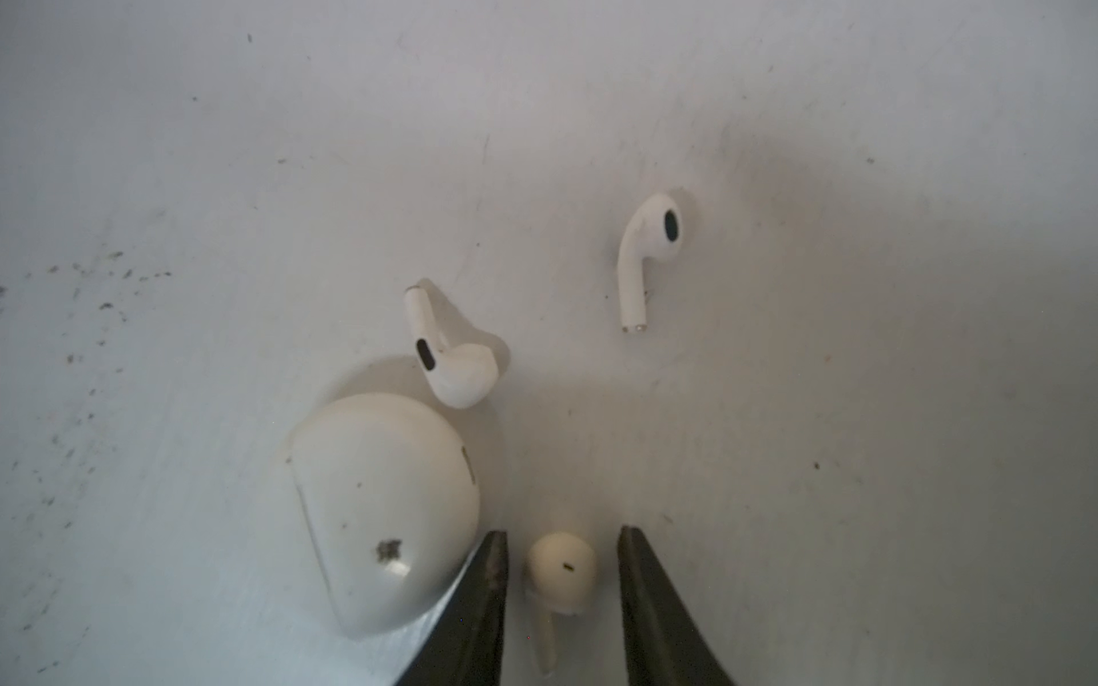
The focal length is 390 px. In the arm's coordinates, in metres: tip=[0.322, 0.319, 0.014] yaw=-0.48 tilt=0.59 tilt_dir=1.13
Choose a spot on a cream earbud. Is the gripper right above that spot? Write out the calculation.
Cream earbud: pixel (561, 573)
Spot straight below the gripper: (559, 545)
Error right in the image ≈ 0.001 m
Error up in the image ≈ -0.005 m
Image right, in the arm's axes = (cos(yaw), sin(yaw)) = (cos(-0.48), sin(-0.48)) = (0.887, -0.462)
Image up, in the arm's axes = (-sin(yaw), cos(yaw)) = (0.462, 0.887)
Move = error right × image right + error up × image up = 0.001 × (0.887, -0.462) + (-0.005) × (0.462, 0.887) = (-0.001, -0.005) m
New position = tip + move = (0.322, 0.319) + (-0.001, -0.005) = (0.321, 0.314) m
Length of the move = √((-0.001)² + (-0.005)²) = 0.005 m
Lined up (within 0.02 m)? 0.005 < 0.02, so yes
